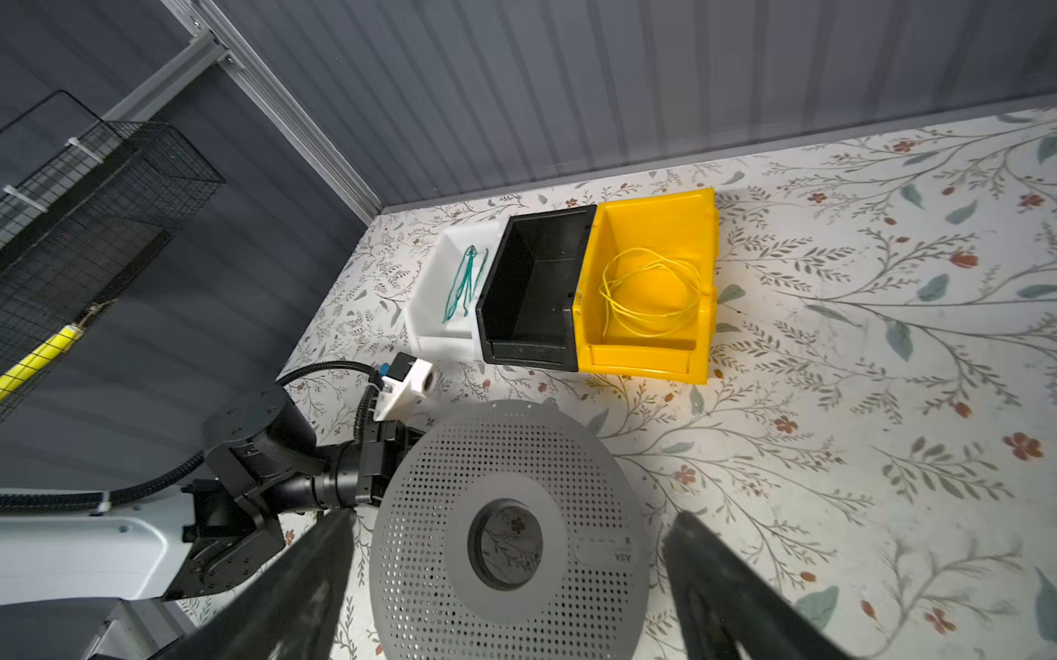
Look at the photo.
What are the camera-frame x, y, z coordinates of the grey spool, in cm? The axes are x right, y down, z forward.
0.4, 9.9, 29.3
